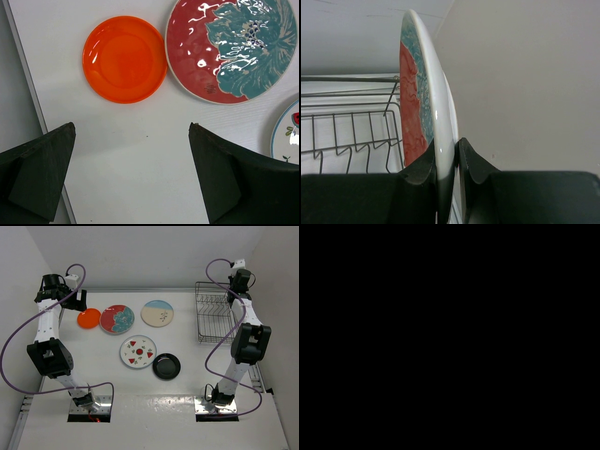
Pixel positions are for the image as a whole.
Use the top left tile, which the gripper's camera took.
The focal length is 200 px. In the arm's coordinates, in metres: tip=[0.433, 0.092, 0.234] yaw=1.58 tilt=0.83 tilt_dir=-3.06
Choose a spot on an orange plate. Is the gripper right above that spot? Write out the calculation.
Orange plate: at (124, 59)
Where the gripper would land: (146, 107)
Gap right in the image ≈ -0.038 m
Gap up in the image ≈ 0.089 m
Image right, in the arm's axes = (cos(yaw), sin(yaw)) = (cos(1.58), sin(1.58)) = (-0.009, 1.000)
Image up, in the arm's axes = (-sin(yaw), cos(yaw)) = (-1.000, -0.009)
Move = gap right × image right + gap up × image up = -0.038 × (-0.009, 1.000) + 0.089 × (-1.000, -0.009) = (-0.089, -0.039) m
Goal = tip + move = (0.433, 0.092) + (-0.089, -0.039) = (0.344, 0.053) m
Distance to move = √((-0.089)² + (-0.039)²) = 0.097 m
Lined up (within 0.02 m)? 0.097 ≥ 0.02, so no
